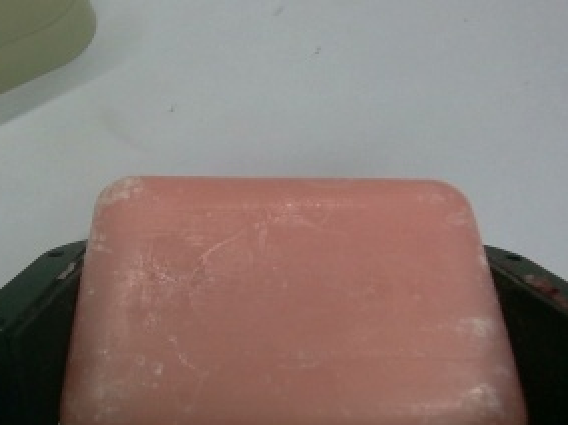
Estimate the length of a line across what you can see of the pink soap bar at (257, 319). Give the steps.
Real size ≈ 7.1 cm
Edge pixels: (76, 319), (501, 319)
Apparent size = 501 − 76 = 425 px
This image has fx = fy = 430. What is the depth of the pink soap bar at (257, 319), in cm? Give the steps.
Distance from the camera = focal length × real size ÷ apparent size = 430 × 7.1 ÷ 425 = 7.2 cm
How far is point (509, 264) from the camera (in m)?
0.079
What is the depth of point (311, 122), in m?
0.128
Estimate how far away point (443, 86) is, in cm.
13.4
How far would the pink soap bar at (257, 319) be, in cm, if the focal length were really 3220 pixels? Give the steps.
Distance from the camera = focal length × real size ÷ apparent size = 3220 × 7.1 ÷ 425 = 53.8 cm
